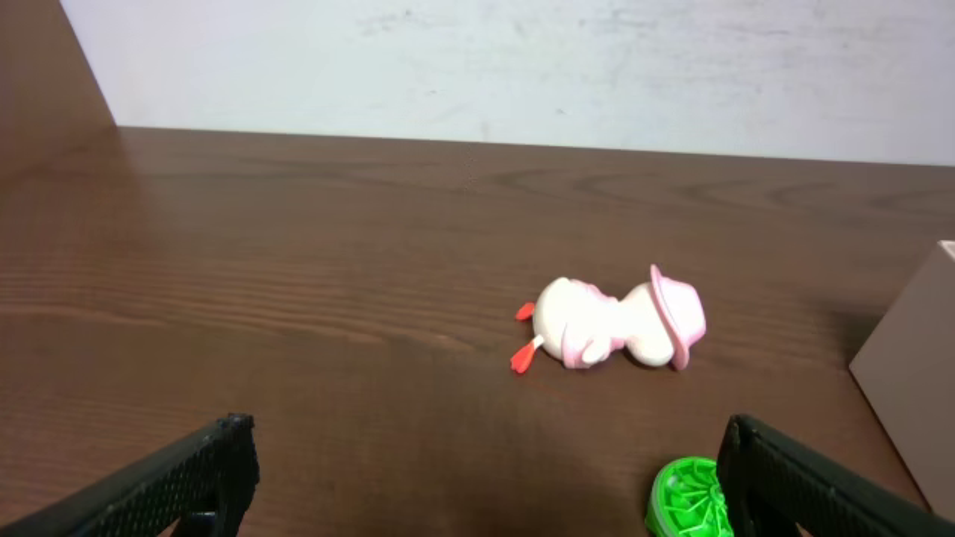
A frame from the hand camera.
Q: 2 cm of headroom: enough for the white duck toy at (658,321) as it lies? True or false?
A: False.
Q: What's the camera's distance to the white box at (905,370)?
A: 26.6 cm.
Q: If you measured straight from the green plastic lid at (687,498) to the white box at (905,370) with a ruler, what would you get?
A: 15.5 cm.
